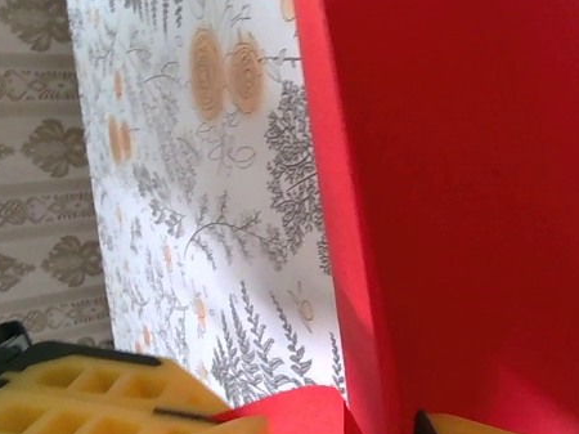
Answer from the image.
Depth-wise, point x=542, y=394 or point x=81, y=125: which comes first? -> point x=542, y=394
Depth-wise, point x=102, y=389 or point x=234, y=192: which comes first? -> point x=102, y=389
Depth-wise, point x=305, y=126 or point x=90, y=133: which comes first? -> point x=305, y=126
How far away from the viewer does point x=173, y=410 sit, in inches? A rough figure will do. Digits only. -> 5
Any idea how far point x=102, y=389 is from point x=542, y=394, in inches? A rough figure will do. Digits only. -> 4
